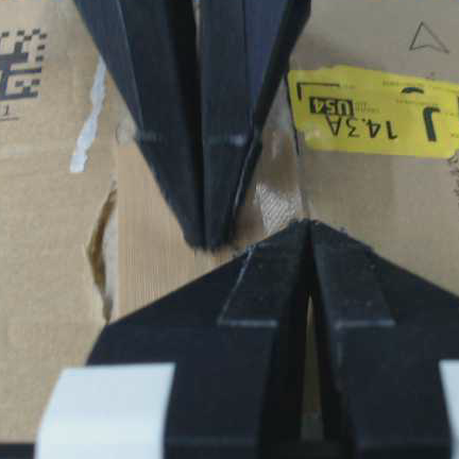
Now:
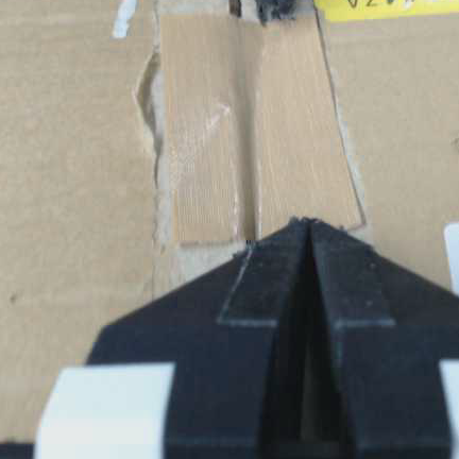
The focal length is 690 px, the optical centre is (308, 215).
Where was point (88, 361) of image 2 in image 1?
on the gripper
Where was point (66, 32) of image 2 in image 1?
[17, 168]
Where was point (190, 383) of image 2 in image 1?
on the gripper
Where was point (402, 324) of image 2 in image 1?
on the gripper
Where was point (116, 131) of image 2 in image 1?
[62, 289]
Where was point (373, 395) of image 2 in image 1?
on the gripper
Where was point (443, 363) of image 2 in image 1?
on the gripper
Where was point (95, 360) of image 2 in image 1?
on the gripper
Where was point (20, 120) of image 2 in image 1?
out of view
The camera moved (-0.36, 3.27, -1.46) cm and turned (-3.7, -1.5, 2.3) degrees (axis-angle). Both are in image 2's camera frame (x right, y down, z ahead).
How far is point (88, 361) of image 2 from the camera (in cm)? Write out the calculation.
Match in image 1: it moves with the camera, so can't triangulate
Depth ≈ 8.7 cm
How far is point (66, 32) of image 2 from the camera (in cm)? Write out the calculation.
Match in image 1: (17, 168)
Lens distortion: small
With the camera's turn undone = (17, 168) rotated by (3.7, 1.5, -2.3) degrees = (34, 135)
Parallax in y = 135 − 32 = 103 px
Pixels from centre = 135 − 215 = -80 px
Depth = (focal length × move down − pixels from centre × move ahead) ÷ parallax = (690 × 3.27 − (-80) × (-1.46)) ÷ 103 = (2256.3 − 116.8) ÷ 103 = 2139.5 ÷ 103 = 20.8 cm
